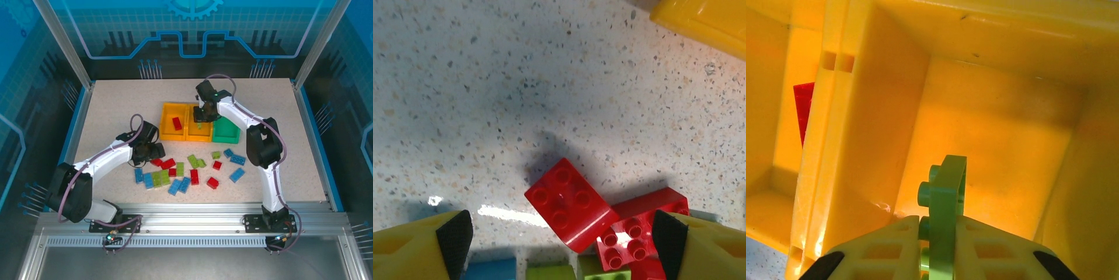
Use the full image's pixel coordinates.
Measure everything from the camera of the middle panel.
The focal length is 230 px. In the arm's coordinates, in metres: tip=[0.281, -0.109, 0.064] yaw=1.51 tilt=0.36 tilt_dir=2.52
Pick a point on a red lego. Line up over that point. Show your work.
Red lego: at (568, 204)
Spot straight below the gripper: (551, 193)
Offset right in the picture ~ 0.008 m
Offset up in the picture ~ -0.007 m
Picture right, in the arm's axes = (cos(yaw), sin(yaw)) = (cos(1.51), sin(1.51)) = (0.061, 0.998)
Picture up, in the arm's axes = (-sin(yaw), cos(yaw)) = (-0.998, 0.061)
Move = offset right * picture right + offset up * picture up = 0.008 * (0.061, 0.998) + (-0.007) * (-0.998, 0.061) = (0.007, 0.008) m
New position = tip + move = (0.281, -0.109) + (0.007, 0.008) = (0.288, -0.101) m
Length of the move = sqrt(0.007**2 + 0.008**2) = 0.011 m
Already lined up (within 0.02 m)? 0.011 < 0.02, so yes
